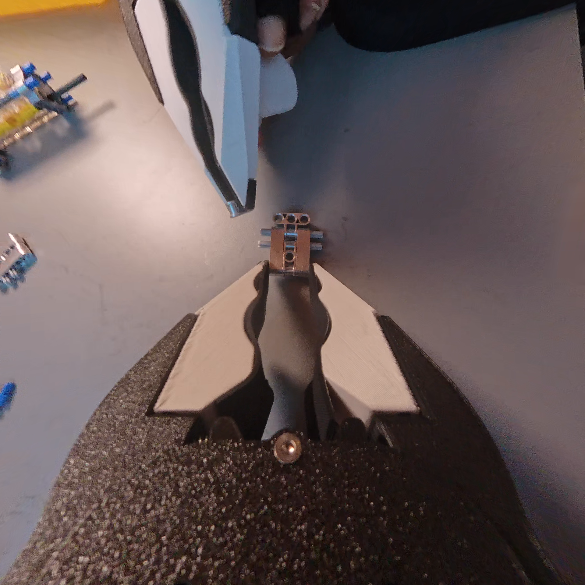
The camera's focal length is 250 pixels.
The grey table at [443, 189] lies at roughly 0.150 meters from the camera.
As the crow flies, the spot at pixel [581, 169] to the small grey beam-and-axle assembly at [289, 243] is 0.168 meters.
The distance between the lens and the small grey beam-and-axle assembly at [289, 243] is 0.152 meters.
Looking through the camera, the spot at pixel [22, 462] is about 0.171 meters away.
